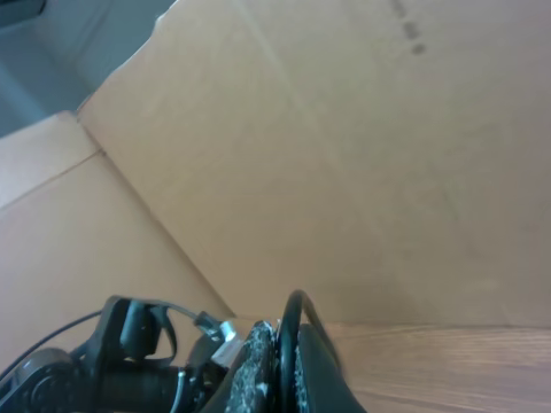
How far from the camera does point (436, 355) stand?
0.69 metres

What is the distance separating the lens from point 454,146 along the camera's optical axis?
1.618 feet

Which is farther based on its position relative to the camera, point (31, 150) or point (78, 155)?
point (78, 155)

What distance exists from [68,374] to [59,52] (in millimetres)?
2733

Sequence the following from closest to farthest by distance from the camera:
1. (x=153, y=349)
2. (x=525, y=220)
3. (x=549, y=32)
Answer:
(x=549, y=32), (x=153, y=349), (x=525, y=220)

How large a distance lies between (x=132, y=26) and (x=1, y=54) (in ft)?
3.19

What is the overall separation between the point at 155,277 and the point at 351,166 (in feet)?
2.54

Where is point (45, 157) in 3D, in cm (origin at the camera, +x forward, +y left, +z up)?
(102.1, 61.3, 13.1)

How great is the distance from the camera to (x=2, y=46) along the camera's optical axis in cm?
236.0

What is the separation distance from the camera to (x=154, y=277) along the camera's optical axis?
1140mm

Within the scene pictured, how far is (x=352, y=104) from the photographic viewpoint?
53.7 centimetres

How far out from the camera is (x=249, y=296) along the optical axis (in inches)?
43.01

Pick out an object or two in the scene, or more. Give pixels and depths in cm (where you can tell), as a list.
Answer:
- black cable (296, 316)
- cardboard wall (412, 149): 52.9 cm

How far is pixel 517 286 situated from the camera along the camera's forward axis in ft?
1.90

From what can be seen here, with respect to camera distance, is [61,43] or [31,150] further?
[61,43]

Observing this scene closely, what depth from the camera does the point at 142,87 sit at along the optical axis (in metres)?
0.77

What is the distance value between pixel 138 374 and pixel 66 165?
2.668ft

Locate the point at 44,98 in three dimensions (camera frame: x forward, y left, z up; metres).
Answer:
(2.458, 1.486, 0.700)
